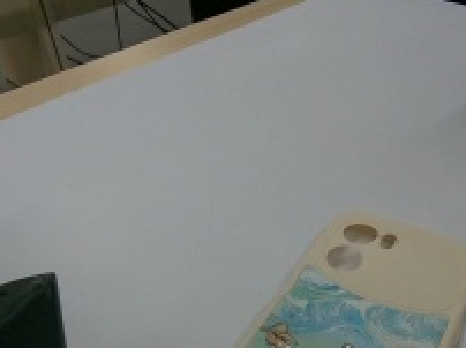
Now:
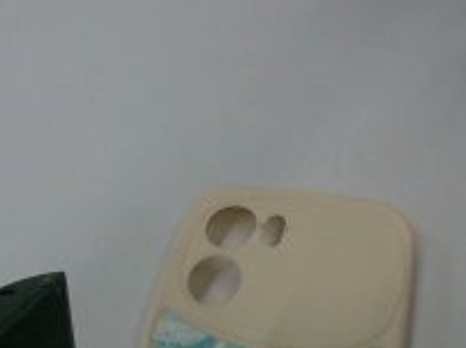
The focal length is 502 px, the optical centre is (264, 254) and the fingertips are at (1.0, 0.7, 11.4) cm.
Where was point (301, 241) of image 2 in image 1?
[405, 250]
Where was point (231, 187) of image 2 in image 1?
[363, 214]
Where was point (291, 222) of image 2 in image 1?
[401, 239]
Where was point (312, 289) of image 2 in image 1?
[408, 277]
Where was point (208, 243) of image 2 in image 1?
[344, 239]
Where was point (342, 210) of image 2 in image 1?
[436, 241]
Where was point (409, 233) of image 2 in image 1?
out of view
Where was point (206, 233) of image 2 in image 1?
[343, 234]
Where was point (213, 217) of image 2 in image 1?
[349, 227]
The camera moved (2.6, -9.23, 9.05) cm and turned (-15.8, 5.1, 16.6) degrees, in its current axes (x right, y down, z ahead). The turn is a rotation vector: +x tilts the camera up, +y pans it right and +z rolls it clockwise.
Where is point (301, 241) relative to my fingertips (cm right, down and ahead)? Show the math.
Same point in image 1: (405, 250)
Lens distortion: small
Corrected for the turn = (405, 250) rotated by (15.8, -5.1, -16.6) degrees = (337, 75)
Disparity in y = 75 - 241 = -166 px
Pixels from centre = 75 - 254 = -179 px
Depth = (focal length * move down - pixels from centre * move ahead) / disparity = (502 * (-9.23) - (-179) * 9.05) / (-166) = (-4633.46 - (-1619.95)) / (-166) = -3013.51 / (-166) = 18.2 cm
Right of the camera = (x - centre x) * depth / focal length = (301 - 264) * 18.2 / 502 = 1.3 cm
Down from the camera = (y - centre y) * depth / focal length = (241 - 254) * 18.2 / 502 = -0.5 cm
Offset = (right, down, depth) - fingertips = (1.3, -0.5, 18.2) - (1.0, 0.7, 11.4) = (0.3, -1.2, 6.8) cm
Is that point where the fingertips would close? no
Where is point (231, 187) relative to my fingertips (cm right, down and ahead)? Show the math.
Same point in image 1: (363, 214)
Lens distortion: small
Corrected for the turn = (363, 214) rotated by (15.8, -5.1, -16.6) degrees = (286, 49)
Disparity in y = 49 - 187 = -138 px
Pixels from centre = 49 - 254 = -205 px
Depth = (focal length * move down - pixels from centre * move ahead) / disparity = (502 * (-9.23) - (-205) * 9.05) / (-138) = (-4633.46 - (-1855.25)) / (-138) = -2778.21 / (-138) = 20.1 cm
Right of the camera = (x - centre x) * depth / focal length = (231 - 264) * 20.1 / 502 = -1.3 cm
Down from the camera = (y - centre y) * depth / focal length = (187 - 254) * 20.1 / 502 = -2.7 cm
Offset = (right, down, depth) - fingertips = (-1.3, -2.7, 20.1) - (1.0, 0.7, 11.4) = (-2.3, -3.4, 8.7) cm
Is that point where the fingertips would close? no
